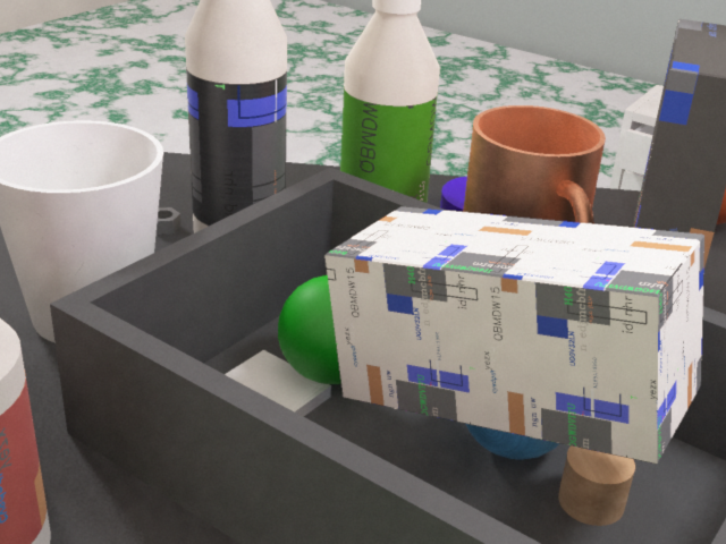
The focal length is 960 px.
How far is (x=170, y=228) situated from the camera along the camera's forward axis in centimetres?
64.6

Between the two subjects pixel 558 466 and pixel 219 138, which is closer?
pixel 558 466

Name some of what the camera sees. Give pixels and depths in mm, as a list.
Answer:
- box [523,325]: 363 mm
- cylinder [596,485]: 419 mm
- nut [168,221]: 643 mm
- bottle [390,101]: 602 mm

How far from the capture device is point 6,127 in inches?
108.03

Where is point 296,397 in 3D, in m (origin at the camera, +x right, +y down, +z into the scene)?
(-0.034, 0.063, 0.488)

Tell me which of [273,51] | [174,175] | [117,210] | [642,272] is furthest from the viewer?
[174,175]

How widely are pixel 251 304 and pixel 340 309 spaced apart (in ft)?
0.456

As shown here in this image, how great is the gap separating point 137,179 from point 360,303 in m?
0.155

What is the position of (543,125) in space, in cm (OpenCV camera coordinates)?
(11.4, -9.3, 60.2)

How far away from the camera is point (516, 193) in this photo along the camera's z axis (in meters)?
0.548

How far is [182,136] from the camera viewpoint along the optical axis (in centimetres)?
275.7

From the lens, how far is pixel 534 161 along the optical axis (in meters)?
0.535

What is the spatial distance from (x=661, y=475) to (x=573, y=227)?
0.144 meters

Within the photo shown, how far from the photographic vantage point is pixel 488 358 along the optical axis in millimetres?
377

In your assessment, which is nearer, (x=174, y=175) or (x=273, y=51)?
(x=273, y=51)

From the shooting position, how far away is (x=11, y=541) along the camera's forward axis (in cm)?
38.1

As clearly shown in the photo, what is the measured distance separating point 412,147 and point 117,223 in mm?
210

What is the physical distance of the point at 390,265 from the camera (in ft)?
1.267
